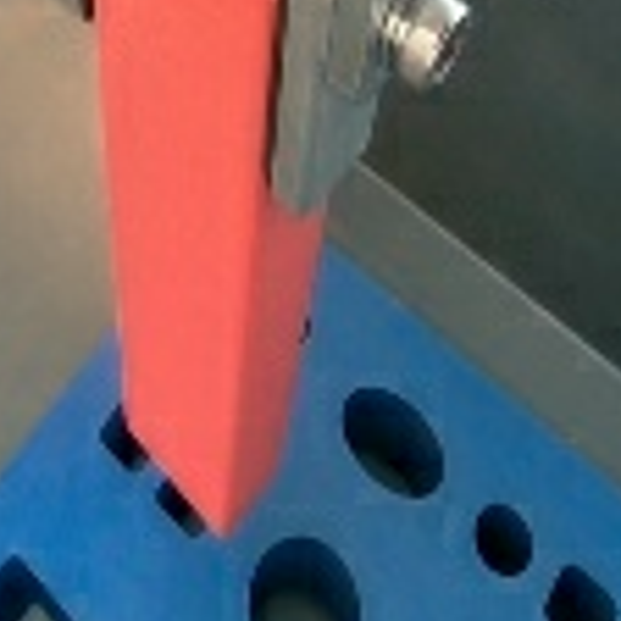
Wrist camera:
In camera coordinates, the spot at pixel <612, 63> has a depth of 393 mm.
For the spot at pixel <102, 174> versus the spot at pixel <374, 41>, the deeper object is the spot at pixel <102, 174>.
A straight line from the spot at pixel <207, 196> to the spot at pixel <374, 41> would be 46 mm long.
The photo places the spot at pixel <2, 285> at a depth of 441 mm.
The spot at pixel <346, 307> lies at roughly 397 mm from the camera.
